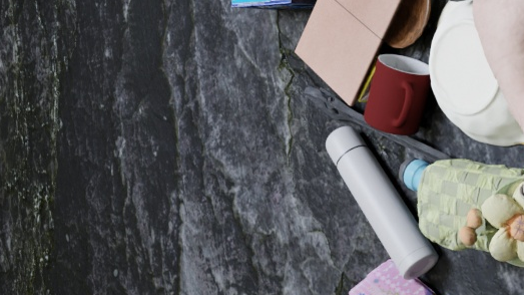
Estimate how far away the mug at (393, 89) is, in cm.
115.5
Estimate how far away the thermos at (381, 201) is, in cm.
121.2
